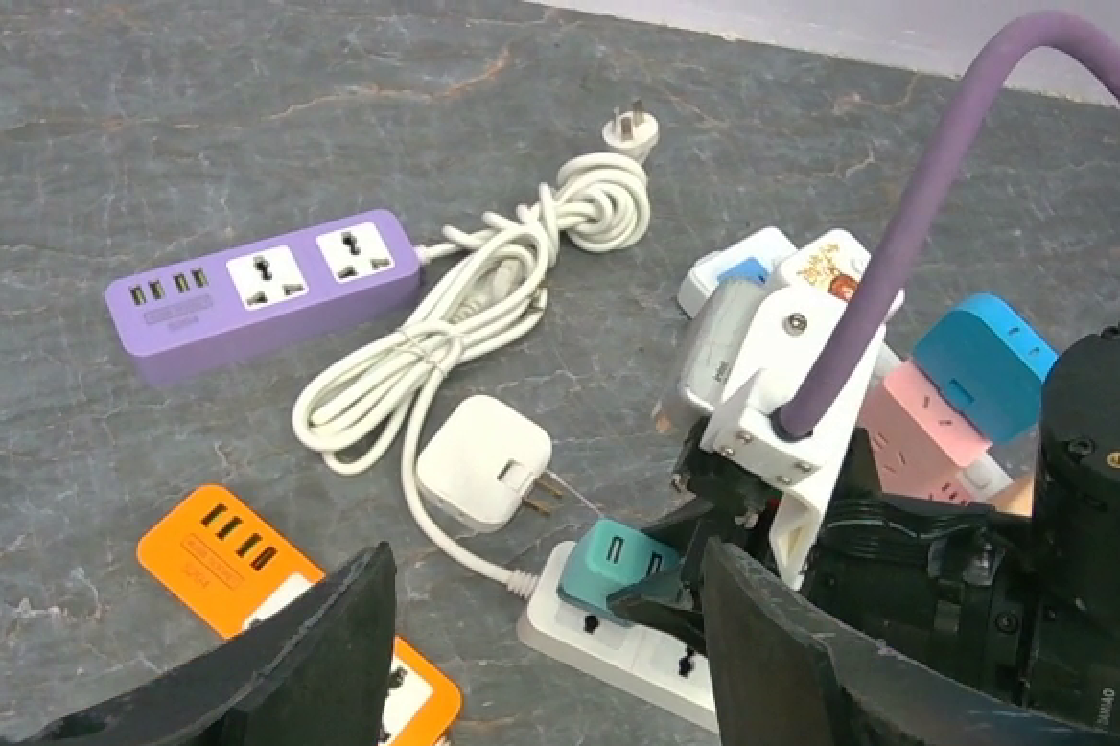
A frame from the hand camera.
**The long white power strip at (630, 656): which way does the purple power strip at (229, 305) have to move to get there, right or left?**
right

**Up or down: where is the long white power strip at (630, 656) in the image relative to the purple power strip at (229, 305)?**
down

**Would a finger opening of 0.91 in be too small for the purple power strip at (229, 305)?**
yes

